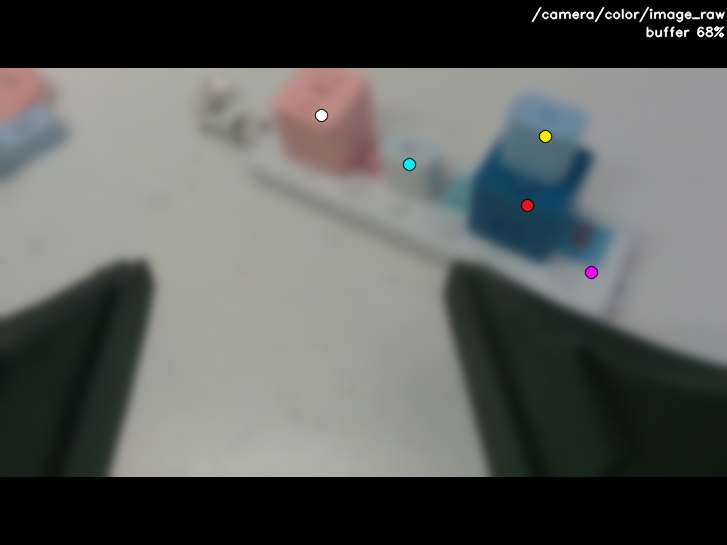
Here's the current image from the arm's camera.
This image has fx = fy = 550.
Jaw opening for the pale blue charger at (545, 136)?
42 millimeters

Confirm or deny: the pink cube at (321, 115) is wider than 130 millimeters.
no

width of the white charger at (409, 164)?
47 millimeters

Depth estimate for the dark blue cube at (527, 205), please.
340 millimeters

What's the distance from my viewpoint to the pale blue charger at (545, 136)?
320 millimeters

